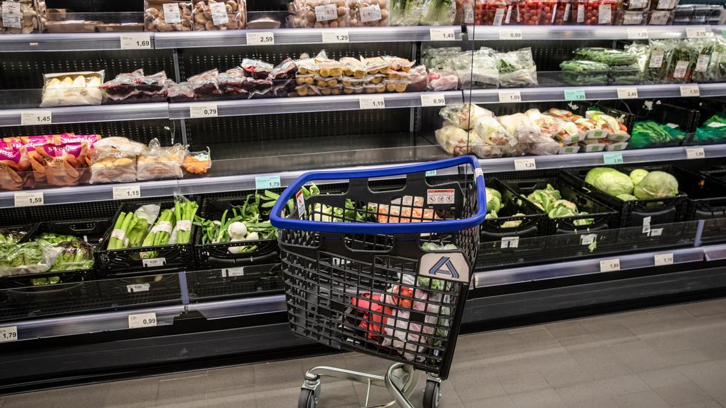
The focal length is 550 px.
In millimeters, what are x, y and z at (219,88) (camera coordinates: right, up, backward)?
(-685, 553, -2627)

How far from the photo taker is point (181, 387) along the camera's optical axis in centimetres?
245

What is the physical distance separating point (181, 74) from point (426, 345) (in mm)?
2110

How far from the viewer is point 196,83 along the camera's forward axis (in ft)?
8.55

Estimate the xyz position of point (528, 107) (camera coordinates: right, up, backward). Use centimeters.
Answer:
(109, 63, -360)

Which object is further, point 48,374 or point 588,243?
point 588,243

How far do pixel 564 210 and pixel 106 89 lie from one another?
7.96ft

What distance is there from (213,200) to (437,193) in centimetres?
144

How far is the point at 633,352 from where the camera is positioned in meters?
2.70

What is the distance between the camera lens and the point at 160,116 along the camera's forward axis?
2.53 meters

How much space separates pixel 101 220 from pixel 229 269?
32.6 inches

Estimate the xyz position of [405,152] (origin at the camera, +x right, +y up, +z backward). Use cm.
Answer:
(23, 28, -296)

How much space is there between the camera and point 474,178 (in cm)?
169

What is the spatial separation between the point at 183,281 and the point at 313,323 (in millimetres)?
1017

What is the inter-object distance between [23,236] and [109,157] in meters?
0.62

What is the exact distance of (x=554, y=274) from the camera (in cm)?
290

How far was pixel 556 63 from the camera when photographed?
348 centimetres

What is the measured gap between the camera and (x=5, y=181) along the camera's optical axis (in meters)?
2.44

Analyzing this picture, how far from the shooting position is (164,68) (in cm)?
298

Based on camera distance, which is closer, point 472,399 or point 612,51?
point 472,399
